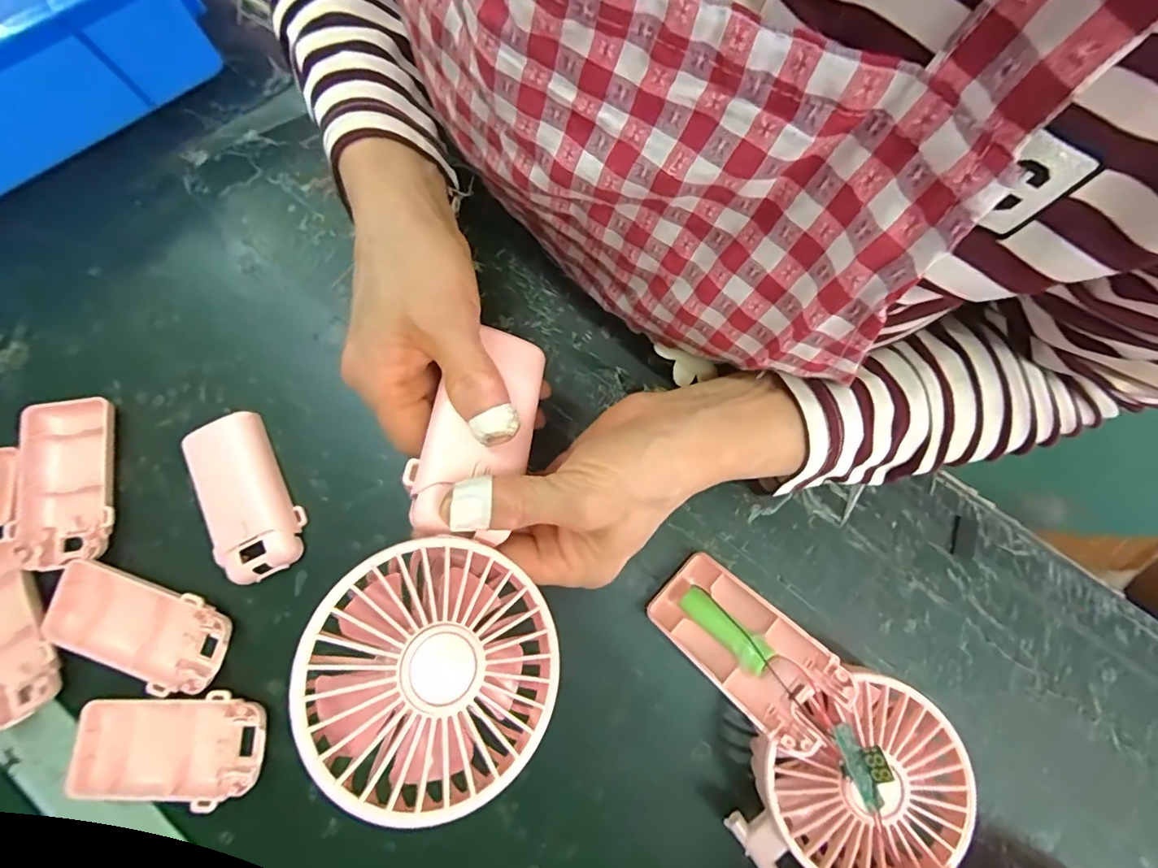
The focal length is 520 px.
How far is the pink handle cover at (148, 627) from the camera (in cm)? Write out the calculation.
Endpoints: (51, 597), (222, 663)
True size ≈ 9.9 cm
Size in pixels = √((222 − 51)² + (663 − 597)²) = 183 px
Depth = focal length × true size ÷ size in pixels = 520 × 9.9 ÷ 183 = 28.1 cm
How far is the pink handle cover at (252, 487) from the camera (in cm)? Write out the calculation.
Endpoints: (205, 424), (276, 573)
True size ≈ 9.4 cm
Size in pixels = √((276 − 205)² + (573 − 424)²) = 165 px
Depth = focal length × true size ÷ size in pixels = 520 × 9.4 ÷ 165 = 29.6 cm
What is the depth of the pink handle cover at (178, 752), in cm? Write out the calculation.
Endpoints: (75, 735), (264, 758)
True size ≈ 9.8 cm
Size in pixels = √((264 − 75)² + (758 − 735)²) = 190 px
Depth = focal length × true size ÷ size in pixels = 520 × 9.8 ÷ 190 = 26.8 cm
